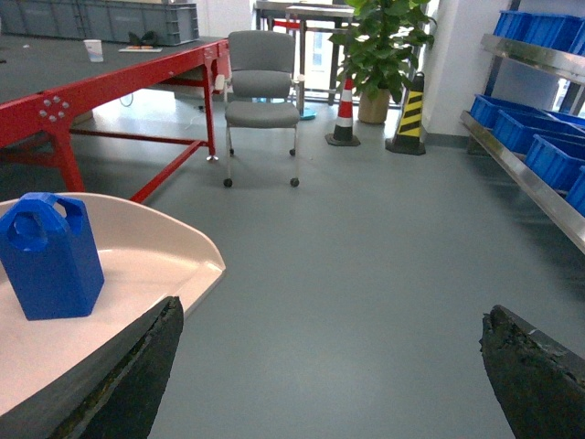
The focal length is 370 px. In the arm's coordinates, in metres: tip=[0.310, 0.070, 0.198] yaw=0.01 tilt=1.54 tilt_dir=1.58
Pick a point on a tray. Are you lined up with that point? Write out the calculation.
Tray: pixel (156, 257)
Spot straight below the gripper: below the image
Error right in the image: about -0.141 m
Error up in the image: about 0.193 m
Image right, in the arm's axes = (cos(yaw), sin(yaw)) = (cos(0.01), sin(0.01)) = (1.000, 0.010)
Image up, in the arm's axes = (-sin(yaw), cos(yaw)) = (-0.010, 1.000)
Move = error right * image right + error up * image up = -0.141 * (1.000, 0.010) + 0.193 * (-0.010, 1.000) = (-0.143, 0.192) m
Goal = tip + move = (0.310, 0.070) + (-0.143, 0.192) = (0.167, 0.262) m
Distance to move = sqrt((-0.143)^2 + 0.192^2) = 0.239 m
Lined up (within 0.02 m)? 0.239 >= 0.02, so no
